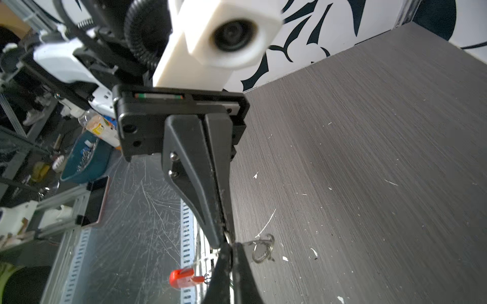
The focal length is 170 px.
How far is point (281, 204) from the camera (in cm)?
41.0
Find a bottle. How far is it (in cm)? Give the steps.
Location: (92, 120)
Endpoints: (96, 135), (107, 121)
Size in pixels = √((107 - 96)² + (135 - 121)²) = 18 px
Actual size ≈ 6.2 cm
Depth = focal length · actual size / size in pixels = 170 · 6.2 / 18 = 58.6 cm
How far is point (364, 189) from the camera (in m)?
0.370
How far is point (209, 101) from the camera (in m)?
0.130
